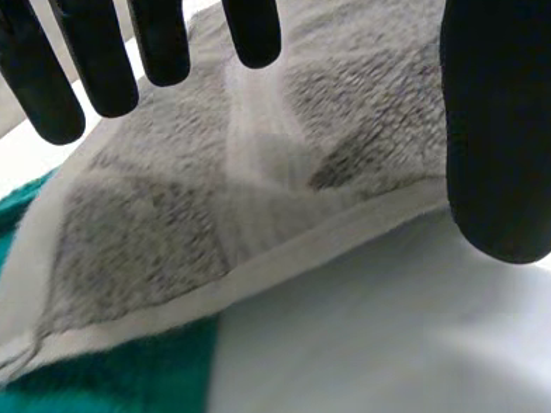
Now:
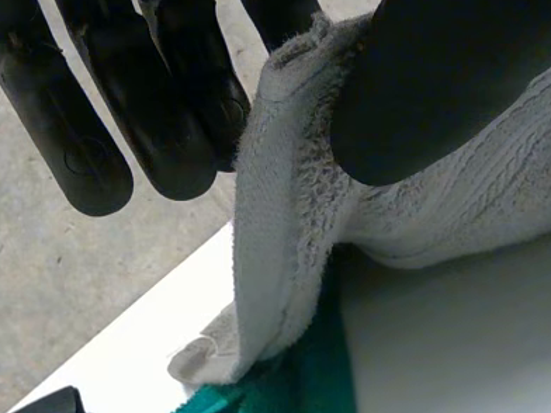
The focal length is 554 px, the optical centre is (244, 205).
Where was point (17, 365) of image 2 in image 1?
out of view
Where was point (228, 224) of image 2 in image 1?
hidden
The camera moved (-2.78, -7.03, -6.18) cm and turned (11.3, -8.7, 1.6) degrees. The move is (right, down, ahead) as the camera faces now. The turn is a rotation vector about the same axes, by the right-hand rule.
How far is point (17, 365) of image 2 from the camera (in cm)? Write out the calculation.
In image 1: out of view, so can't triangulate
Depth ≈ 63.8 cm
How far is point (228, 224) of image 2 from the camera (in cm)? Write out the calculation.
In image 1: hidden, so can't triangulate
Depth ≈ 71.7 cm
